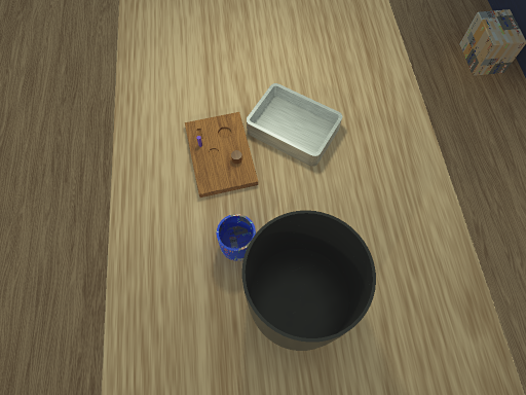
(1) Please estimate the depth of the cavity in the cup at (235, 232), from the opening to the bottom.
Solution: 5 cm.
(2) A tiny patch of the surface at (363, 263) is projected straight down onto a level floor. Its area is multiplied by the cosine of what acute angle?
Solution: 90 degrees.
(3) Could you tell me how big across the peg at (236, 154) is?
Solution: 2 cm.
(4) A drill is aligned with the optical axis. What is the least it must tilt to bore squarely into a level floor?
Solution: 25 degrees.
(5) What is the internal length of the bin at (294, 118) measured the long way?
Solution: 15 cm.
